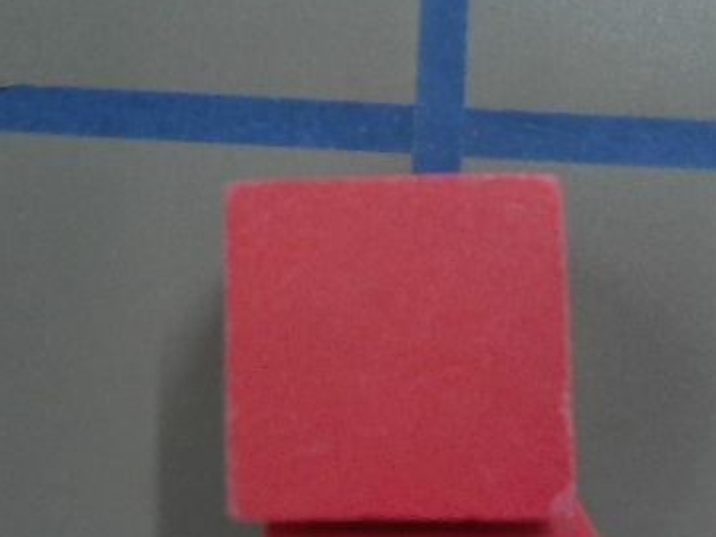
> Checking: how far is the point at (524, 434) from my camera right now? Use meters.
0.133 m.
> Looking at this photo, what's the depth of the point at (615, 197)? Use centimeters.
18.3 cm.
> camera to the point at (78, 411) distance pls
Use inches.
7.3 in.
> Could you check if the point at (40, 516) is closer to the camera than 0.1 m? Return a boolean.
False
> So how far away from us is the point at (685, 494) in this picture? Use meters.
0.182 m.
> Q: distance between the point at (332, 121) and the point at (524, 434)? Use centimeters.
8.1 cm.
